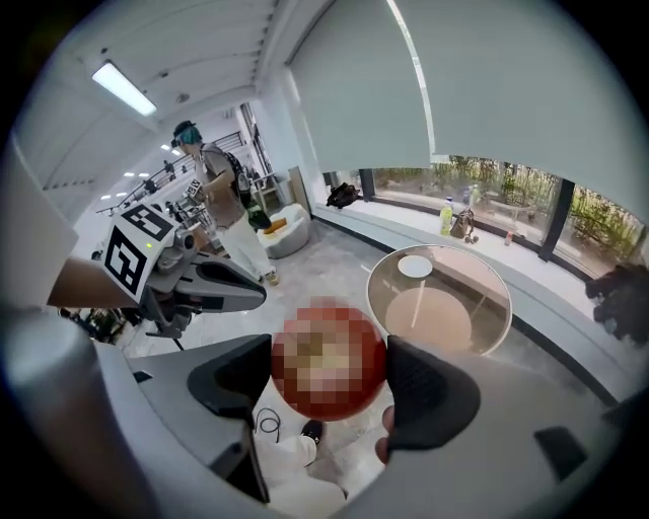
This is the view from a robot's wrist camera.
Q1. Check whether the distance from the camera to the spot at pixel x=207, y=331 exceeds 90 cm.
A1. yes

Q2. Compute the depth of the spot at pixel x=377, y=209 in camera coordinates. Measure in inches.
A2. The camera is 62.9 in from the spot at pixel x=377, y=209.

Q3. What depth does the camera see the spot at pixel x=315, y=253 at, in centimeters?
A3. It's roughly 202.7 cm from the lens.

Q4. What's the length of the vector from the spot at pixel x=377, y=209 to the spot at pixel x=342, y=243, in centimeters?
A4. About 67.1 cm.

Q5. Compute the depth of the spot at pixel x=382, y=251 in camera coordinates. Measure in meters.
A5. It's about 1.701 m away.

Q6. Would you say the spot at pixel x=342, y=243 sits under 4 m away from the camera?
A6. yes

